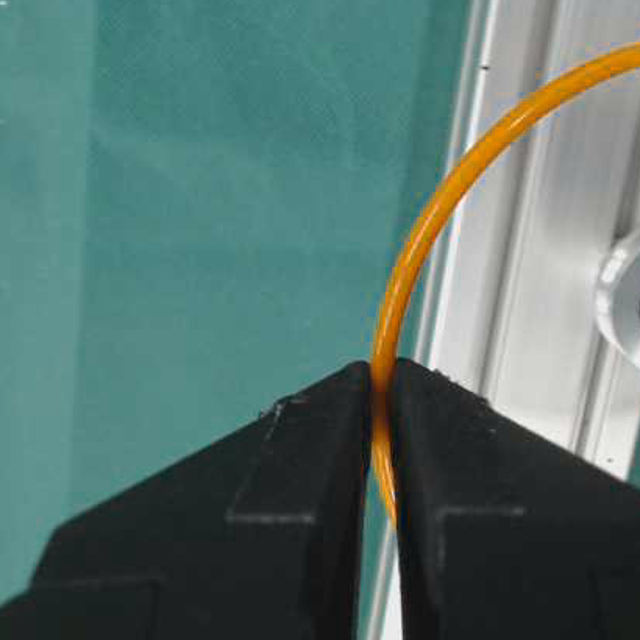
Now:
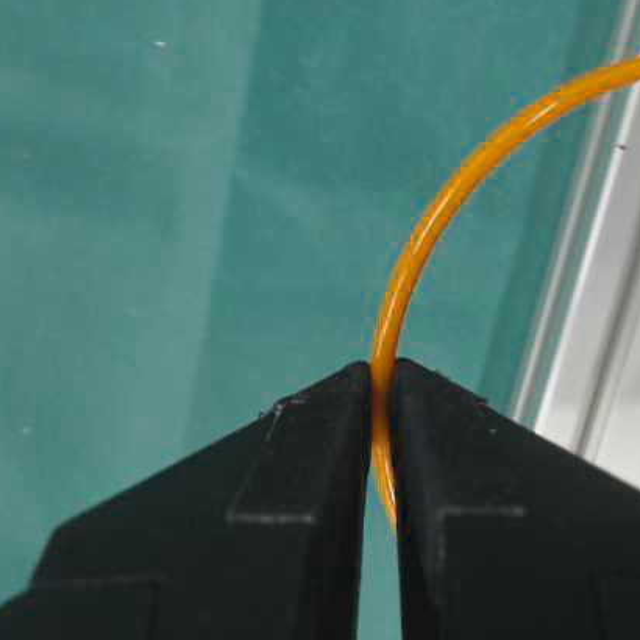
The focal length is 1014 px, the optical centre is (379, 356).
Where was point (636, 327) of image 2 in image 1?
[521, 258]
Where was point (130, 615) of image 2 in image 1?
on the gripper
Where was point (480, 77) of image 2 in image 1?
[341, 9]
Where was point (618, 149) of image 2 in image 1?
[482, 70]
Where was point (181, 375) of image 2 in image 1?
[65, 349]
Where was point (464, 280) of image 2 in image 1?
[349, 226]
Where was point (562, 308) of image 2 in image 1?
[444, 245]
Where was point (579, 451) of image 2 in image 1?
[478, 395]
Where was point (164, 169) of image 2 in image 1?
[20, 134]
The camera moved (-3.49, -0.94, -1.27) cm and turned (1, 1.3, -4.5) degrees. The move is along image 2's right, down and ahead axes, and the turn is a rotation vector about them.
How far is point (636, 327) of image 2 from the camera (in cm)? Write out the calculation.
Same point in image 1: (521, 258)
Lens distortion: small
With the camera's turn undone = (521, 258) rotated by (-1, -1.3, 4.5) degrees = (504, 287)
Disparity in x = 504 - 636 = -132 px
Pixels from centre = 504 - 379 = 125 px
Depth = (focal length · move right - pixels from centre · move ahead) / disparity = (1014 · (-3.49) - 125 · (-1.27)) / (-132) = (-3538.86 - (-158.75)) / (-132) = -3380.11 / (-132) = 25.6 cm
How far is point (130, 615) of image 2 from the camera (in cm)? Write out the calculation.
Same point in image 1: it moves with the camera, so can't triangulate
Depth by eye ≈ 7.2 cm
